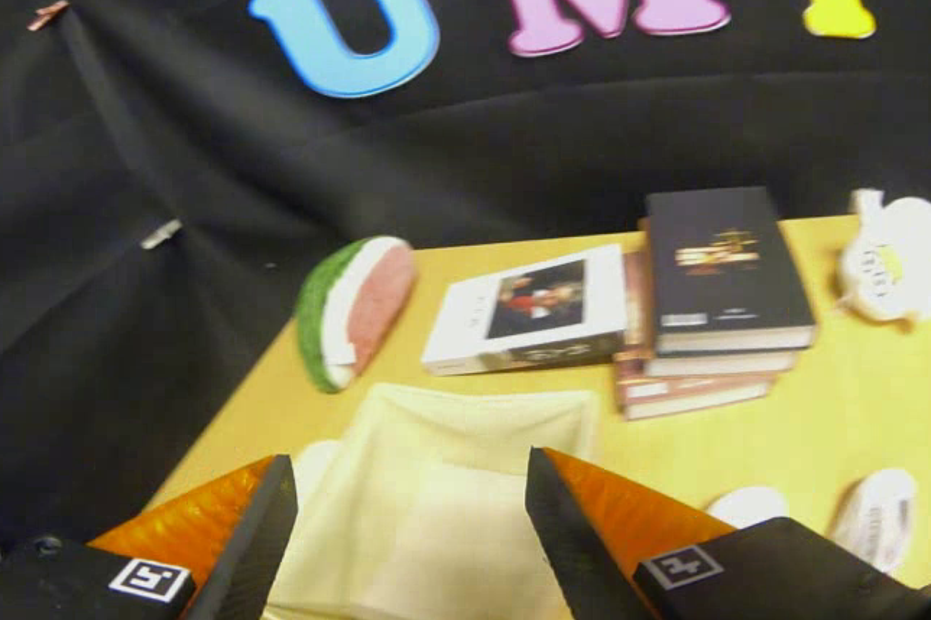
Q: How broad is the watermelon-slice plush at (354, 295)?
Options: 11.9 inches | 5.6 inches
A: 5.6 inches
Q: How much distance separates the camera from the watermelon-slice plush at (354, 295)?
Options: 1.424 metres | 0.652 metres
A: 0.652 metres
